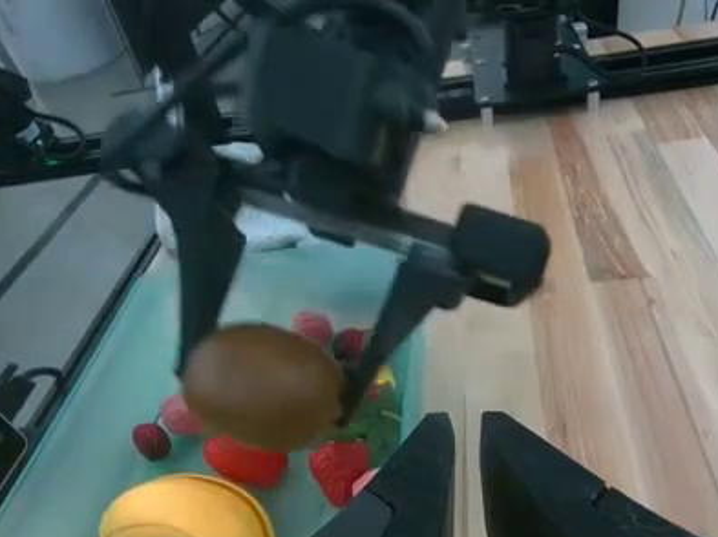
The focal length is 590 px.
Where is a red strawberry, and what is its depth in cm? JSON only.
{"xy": [340, 459], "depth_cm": 27.0}
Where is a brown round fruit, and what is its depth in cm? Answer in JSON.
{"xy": [263, 377], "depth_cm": 23.0}
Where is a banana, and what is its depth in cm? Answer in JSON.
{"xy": [185, 510], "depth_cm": 29.3}
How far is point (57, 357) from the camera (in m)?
0.437
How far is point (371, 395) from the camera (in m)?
0.280
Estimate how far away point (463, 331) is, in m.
0.396
